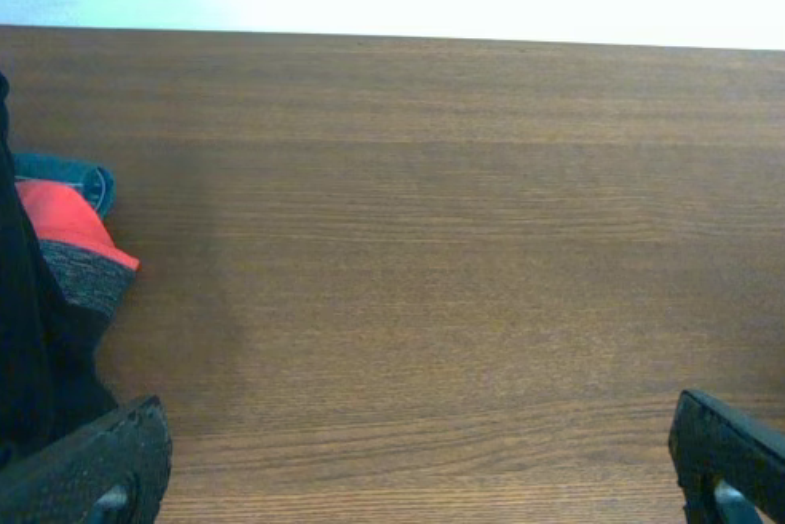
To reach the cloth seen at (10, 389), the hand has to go left.
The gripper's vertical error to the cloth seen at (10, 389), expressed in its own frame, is 90 mm down.
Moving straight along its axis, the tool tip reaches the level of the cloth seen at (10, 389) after 105 mm.
